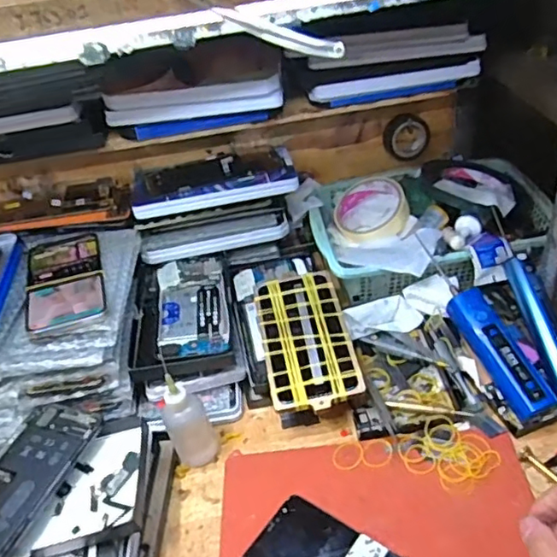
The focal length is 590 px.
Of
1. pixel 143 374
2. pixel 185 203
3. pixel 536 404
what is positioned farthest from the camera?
pixel 185 203

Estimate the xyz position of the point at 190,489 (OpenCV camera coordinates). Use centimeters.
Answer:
(-7.7, 18.6, 52.2)

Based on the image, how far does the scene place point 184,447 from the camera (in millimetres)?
517

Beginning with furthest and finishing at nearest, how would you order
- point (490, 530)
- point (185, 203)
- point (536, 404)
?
point (185, 203)
point (536, 404)
point (490, 530)

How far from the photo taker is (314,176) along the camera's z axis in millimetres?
750

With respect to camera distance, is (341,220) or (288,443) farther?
(341,220)

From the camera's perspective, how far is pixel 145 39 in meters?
0.372

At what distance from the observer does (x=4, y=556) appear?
17.22 inches

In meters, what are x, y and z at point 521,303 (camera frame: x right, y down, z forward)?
(0.242, 0.025, 0.573)

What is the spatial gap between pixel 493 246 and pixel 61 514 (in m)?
0.475

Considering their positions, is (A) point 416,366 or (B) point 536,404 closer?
(B) point 536,404

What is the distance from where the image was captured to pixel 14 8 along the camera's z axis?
0.295 meters

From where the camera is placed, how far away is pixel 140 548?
478mm

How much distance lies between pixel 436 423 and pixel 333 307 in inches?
5.97

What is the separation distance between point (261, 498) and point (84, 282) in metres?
0.258

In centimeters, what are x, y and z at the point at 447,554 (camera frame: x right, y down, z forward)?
(12.8, 20.9, 43.8)

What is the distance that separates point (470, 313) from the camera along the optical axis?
0.552 metres

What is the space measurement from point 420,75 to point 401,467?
15.49 inches

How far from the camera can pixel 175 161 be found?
0.699 m

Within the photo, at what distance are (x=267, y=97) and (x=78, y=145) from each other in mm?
199

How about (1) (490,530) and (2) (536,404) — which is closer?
(1) (490,530)

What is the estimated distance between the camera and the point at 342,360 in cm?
55.1

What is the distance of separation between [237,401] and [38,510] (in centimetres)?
19.5
